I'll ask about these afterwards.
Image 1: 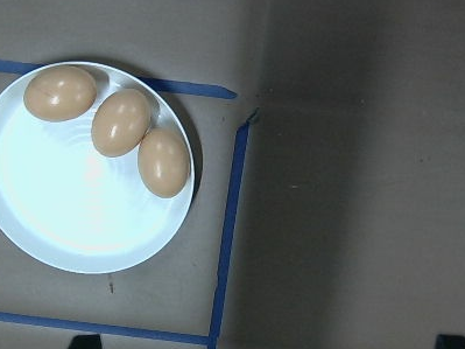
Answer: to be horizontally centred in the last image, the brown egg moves right.
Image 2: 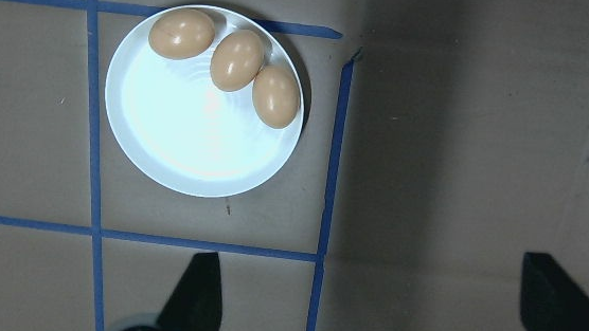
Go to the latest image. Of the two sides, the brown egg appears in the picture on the left.
